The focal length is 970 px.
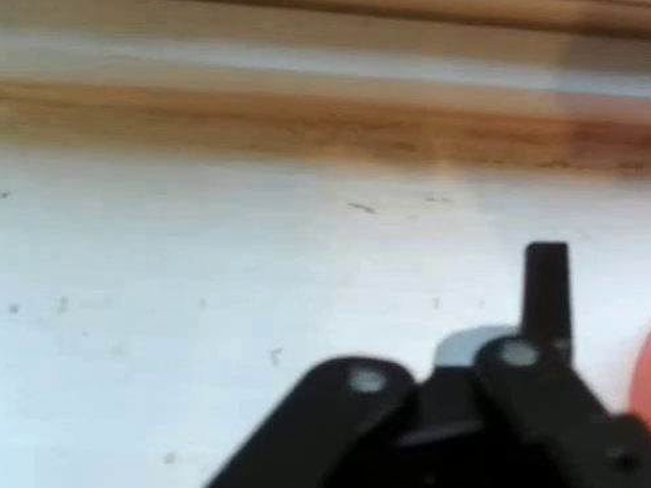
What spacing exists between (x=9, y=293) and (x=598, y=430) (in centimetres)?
14.2

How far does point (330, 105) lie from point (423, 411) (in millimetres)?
103

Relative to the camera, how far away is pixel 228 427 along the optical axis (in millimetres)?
203

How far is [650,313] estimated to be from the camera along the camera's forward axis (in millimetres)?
208

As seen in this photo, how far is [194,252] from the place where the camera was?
8.31 inches

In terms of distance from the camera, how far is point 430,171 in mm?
215

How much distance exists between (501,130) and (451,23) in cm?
2.9

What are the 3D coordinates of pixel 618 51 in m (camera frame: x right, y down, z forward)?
(0.062, -0.042, 0.201)

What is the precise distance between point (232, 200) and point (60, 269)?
0.036 meters

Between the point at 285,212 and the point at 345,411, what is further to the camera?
the point at 285,212

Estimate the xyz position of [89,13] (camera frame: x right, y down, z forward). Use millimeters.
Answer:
(-45, -45, 201)

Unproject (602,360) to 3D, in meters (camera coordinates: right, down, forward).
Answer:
(0.060, 0.025, 0.205)

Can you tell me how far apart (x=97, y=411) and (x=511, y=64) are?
107 mm

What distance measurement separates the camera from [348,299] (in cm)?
20.9

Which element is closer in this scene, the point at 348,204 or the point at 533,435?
the point at 533,435

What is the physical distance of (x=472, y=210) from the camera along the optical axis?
0.213 meters

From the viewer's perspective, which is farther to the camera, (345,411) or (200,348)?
(200,348)

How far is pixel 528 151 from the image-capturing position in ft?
0.710

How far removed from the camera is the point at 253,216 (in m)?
0.213

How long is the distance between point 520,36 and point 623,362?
0.243 ft

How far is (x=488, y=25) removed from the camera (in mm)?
202
